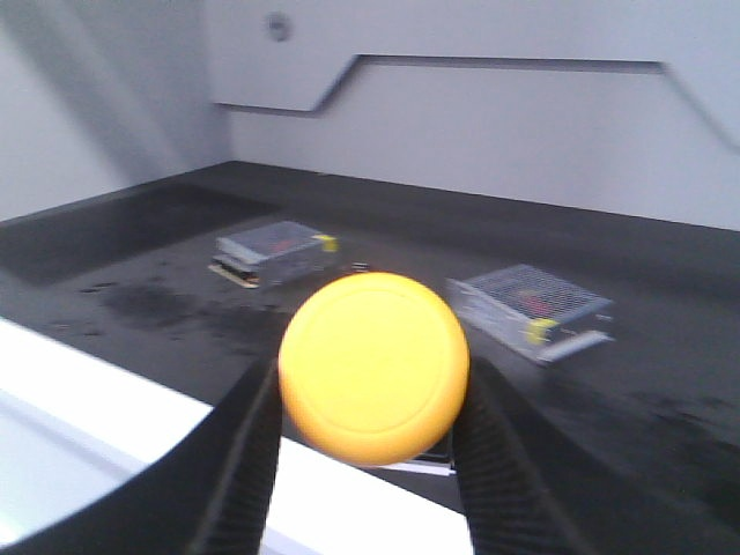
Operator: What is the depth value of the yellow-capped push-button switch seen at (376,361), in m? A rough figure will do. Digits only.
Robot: 0.11
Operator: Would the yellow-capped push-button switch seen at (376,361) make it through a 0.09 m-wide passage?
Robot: Yes
